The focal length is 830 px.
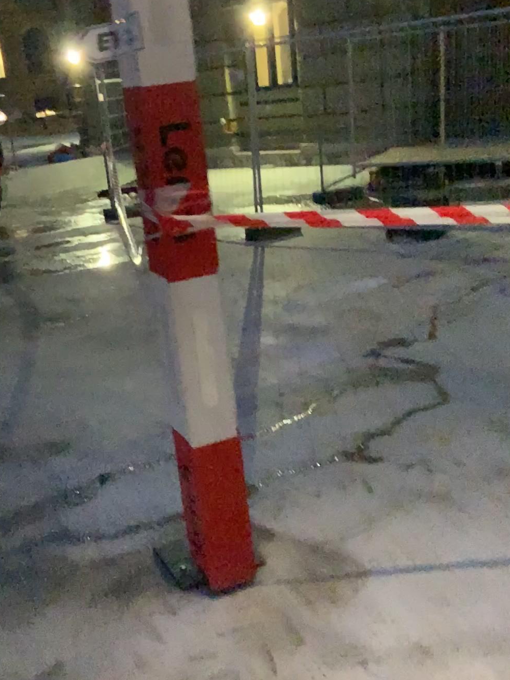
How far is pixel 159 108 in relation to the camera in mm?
2189

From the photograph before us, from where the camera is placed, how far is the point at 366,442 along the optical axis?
3.67 meters

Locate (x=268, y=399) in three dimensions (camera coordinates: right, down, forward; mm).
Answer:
(72, 311, 4280)

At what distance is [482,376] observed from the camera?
4.36 m

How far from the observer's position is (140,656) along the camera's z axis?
2299mm

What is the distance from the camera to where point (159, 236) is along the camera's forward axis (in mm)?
2279

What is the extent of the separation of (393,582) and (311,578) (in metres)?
0.26

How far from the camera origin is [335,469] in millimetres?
3420

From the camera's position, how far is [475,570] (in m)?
2.62

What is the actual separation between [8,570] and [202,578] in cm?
71

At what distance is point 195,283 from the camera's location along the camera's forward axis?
7.38 feet

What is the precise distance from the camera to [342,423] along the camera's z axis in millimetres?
3905

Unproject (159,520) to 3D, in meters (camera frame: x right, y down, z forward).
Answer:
(-0.36, 0.68, 3.08)

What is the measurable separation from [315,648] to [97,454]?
5.62ft

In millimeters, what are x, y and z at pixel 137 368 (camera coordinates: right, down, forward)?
(-688, 168, 4784)
